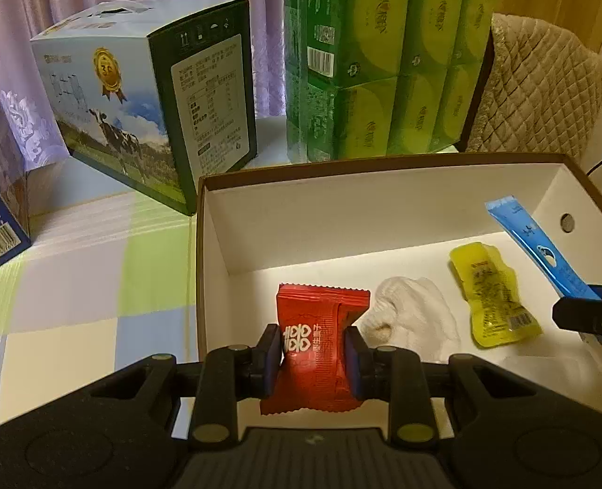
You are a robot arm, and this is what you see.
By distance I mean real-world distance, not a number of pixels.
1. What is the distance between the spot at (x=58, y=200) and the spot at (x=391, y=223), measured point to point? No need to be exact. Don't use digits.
sixteen inches
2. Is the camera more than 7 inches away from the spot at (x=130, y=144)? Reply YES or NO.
YES
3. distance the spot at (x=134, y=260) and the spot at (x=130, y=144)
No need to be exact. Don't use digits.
five inches
